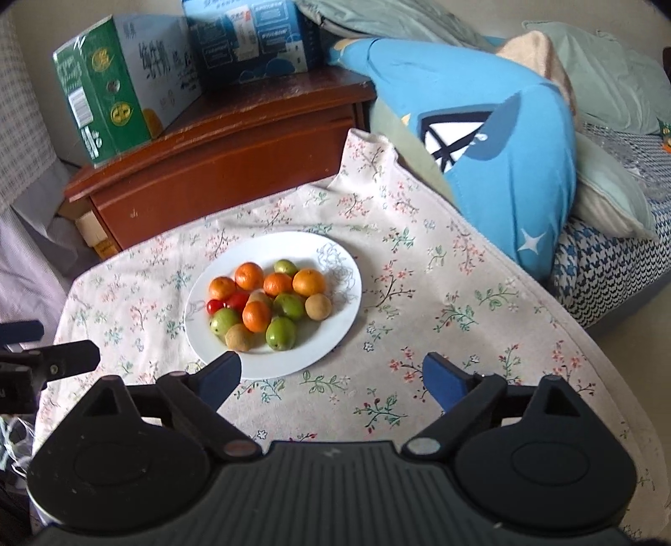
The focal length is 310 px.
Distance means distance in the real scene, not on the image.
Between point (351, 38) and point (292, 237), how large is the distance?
1.223 ft

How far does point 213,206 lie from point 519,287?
0.433m

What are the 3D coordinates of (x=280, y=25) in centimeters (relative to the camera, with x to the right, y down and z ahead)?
(-9.3, -47.1, 42.4)

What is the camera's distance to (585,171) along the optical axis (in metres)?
0.201

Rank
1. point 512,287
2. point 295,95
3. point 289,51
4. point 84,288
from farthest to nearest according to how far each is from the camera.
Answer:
1. point 289,51
2. point 84,288
3. point 295,95
4. point 512,287

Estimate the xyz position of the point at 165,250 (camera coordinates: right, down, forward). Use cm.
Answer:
(-26.3, -5.1, 44.8)

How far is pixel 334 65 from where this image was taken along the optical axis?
488 mm

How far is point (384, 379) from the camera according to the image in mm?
269

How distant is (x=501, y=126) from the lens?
7.08 inches

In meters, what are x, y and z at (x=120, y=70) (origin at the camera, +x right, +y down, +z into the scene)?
(-0.266, -0.268, 0.258)

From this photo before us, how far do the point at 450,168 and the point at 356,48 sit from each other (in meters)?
0.290

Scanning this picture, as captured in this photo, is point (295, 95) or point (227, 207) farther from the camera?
point (227, 207)

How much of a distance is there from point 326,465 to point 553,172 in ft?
0.741

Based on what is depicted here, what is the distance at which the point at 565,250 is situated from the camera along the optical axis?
257 mm

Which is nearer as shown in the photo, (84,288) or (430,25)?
(430,25)

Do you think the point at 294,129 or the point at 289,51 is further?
the point at 289,51

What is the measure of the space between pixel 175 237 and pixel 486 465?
507mm

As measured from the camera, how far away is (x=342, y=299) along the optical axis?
326mm

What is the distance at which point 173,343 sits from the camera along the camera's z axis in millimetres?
330

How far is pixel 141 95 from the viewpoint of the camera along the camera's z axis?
0.993 feet

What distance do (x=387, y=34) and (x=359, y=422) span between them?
52.1 centimetres

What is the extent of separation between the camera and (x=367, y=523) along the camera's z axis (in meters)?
0.038

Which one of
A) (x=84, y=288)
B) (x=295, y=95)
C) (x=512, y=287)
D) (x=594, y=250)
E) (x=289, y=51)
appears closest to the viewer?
(x=512, y=287)
